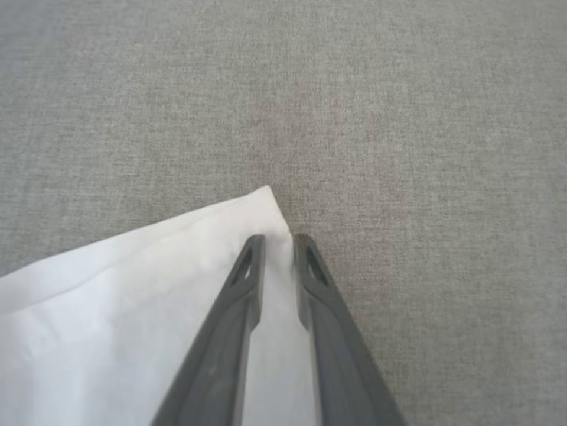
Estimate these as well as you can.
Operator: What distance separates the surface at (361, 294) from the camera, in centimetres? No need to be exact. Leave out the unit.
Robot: 11
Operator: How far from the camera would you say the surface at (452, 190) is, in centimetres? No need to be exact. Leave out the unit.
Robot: 11
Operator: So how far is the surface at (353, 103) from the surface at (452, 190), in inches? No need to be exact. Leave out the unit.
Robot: 2
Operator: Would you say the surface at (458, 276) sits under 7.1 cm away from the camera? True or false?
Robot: False.
